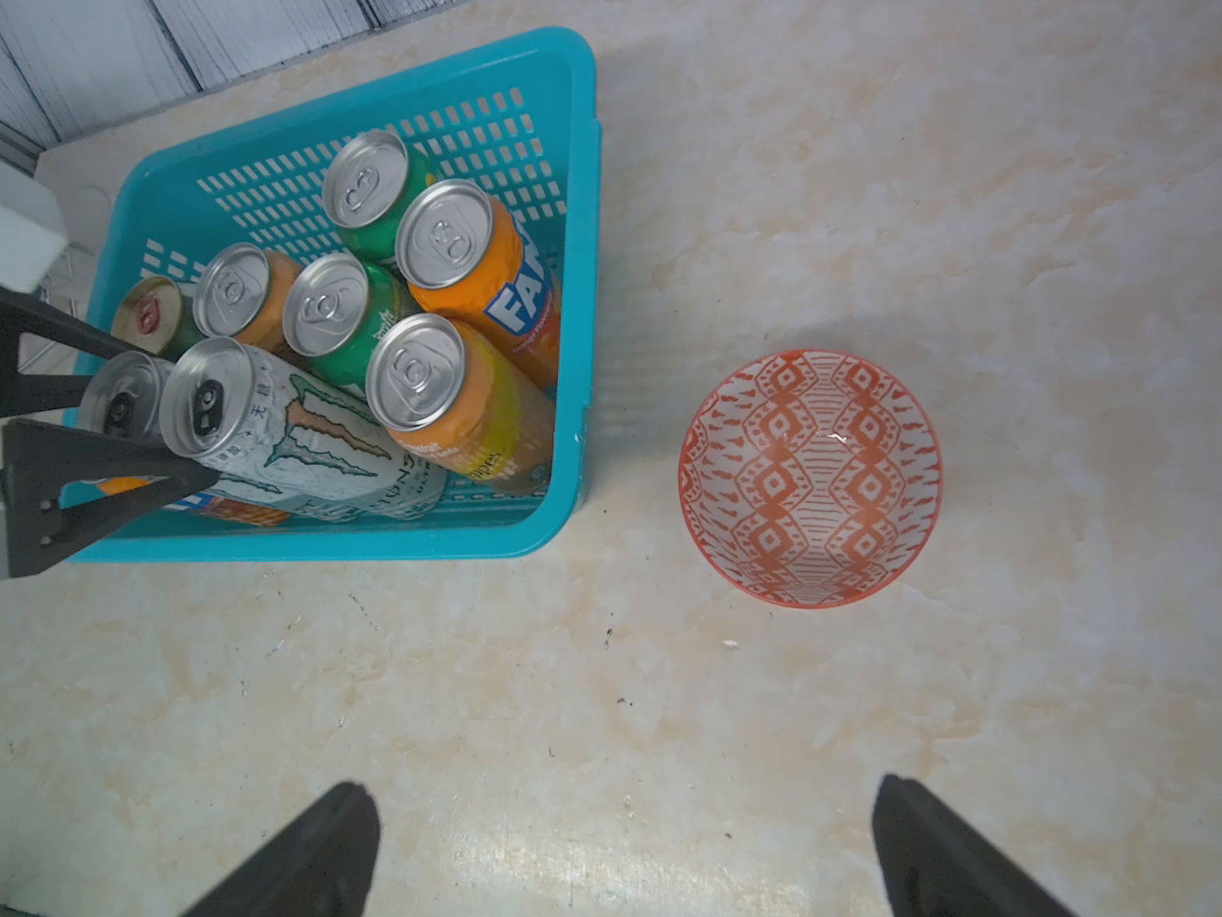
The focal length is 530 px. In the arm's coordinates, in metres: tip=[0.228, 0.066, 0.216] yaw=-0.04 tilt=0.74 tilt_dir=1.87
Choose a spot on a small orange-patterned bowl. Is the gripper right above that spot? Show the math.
Small orange-patterned bowl: pixel (805, 478)
Spot straight below the gripper: (741, 676)
Offset right in the picture ≈ 0.039 m
Offset up in the picture ≈ 0.098 m
Picture right, in the arm's axes = (cos(yaw), sin(yaw)) = (cos(-0.04), sin(-0.04)) = (0.999, -0.040)
Picture up, in the arm's axes = (-sin(yaw), cos(yaw)) = (0.040, 0.999)
Move = offset right · picture right + offset up · picture up = 0.039 · (0.999, -0.040) + 0.098 · (0.040, 0.999) = (0.043, 0.096) m
Goal = tip + move = (0.228, 0.066) + (0.043, 0.096) = (0.271, 0.162) m
Distance to move = √(0.043² + 0.096²) = 0.105 m
Lined up (within 0.02 m)? 0.105 ≥ 0.02, so no
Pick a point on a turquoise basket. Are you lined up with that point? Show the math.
Turquoise basket: pixel (574, 315)
Spot straight below the gripper: (741, 676)
Offset right in the picture ≈ -0.057 m
Offset up in the picture ≈ 0.150 m
Picture right, in the arm's axes = (cos(yaw), sin(yaw)) = (cos(-0.04), sin(-0.04)) = (0.999, -0.040)
Picture up, in the arm's axes = (-sin(yaw), cos(yaw)) = (0.040, 0.999)
Move = offset right · picture right + offset up · picture up = -0.057 · (0.999, -0.040) + 0.150 · (0.040, 0.999) = (-0.051, 0.152) m
Goal = tip + move = (0.228, 0.066) + (-0.051, 0.152) = (0.177, 0.218) m
Distance to move = √((-0.051)² + 0.152²) = 0.160 m
Lined up (within 0.02 m)? 0.160 ≥ 0.02, so no
